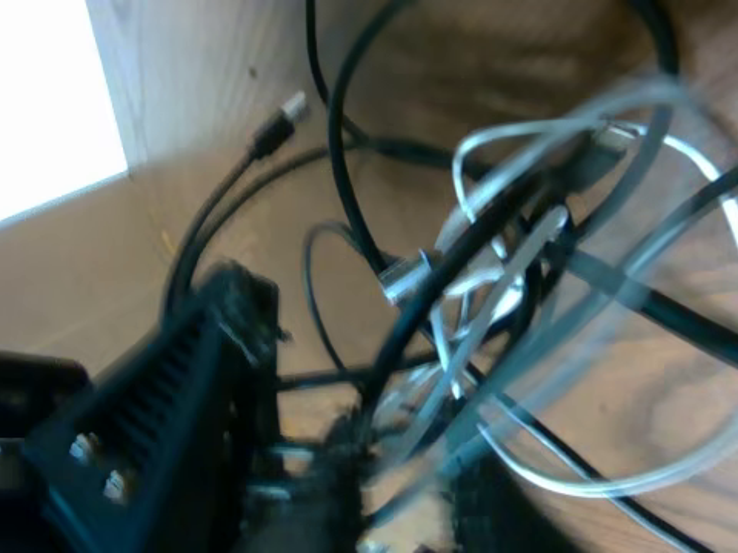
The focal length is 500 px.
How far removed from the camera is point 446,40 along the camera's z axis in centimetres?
17.3

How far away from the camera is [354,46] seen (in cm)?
21.6

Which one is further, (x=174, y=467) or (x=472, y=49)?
(x=472, y=49)

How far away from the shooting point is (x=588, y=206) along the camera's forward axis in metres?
0.160

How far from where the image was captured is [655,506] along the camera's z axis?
0.208 metres

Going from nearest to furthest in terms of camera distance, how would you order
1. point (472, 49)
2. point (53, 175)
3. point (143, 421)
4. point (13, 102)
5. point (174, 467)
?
point (174, 467) → point (143, 421) → point (472, 49) → point (13, 102) → point (53, 175)

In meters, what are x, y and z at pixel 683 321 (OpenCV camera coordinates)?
(0.097, 0.014, 0.149)

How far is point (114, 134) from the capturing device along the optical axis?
0.827 m

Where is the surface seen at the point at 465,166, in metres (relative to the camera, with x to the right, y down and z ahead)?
(0.038, -0.043, 0.193)

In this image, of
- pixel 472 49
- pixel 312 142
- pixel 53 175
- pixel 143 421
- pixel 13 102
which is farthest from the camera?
pixel 53 175

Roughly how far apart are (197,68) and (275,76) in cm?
12.7

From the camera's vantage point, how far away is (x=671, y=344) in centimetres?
16.0

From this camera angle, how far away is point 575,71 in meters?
0.140

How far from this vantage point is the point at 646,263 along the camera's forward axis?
15.3 cm

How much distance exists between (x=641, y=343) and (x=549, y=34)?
107 millimetres

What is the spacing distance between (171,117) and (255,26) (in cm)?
27.0

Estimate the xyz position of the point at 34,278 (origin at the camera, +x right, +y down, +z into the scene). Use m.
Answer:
(-0.561, 0.004, 0.857)

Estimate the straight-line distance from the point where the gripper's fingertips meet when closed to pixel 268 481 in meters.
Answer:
0.058

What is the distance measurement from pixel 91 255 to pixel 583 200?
92.5cm

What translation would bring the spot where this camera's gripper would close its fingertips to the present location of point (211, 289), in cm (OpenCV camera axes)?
(-4.9, -3.1, 5.2)

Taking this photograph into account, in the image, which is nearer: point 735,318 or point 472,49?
point 735,318

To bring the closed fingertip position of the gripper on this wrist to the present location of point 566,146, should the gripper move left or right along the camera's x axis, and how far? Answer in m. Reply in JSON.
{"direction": "right", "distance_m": 0.059}

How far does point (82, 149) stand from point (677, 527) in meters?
0.901

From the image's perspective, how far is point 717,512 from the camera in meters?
0.182

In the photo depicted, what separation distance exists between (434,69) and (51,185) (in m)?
0.874

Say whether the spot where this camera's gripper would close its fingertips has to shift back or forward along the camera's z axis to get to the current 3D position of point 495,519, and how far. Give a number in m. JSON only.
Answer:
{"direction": "back", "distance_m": 0.035}

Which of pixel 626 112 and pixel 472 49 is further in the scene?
pixel 472 49
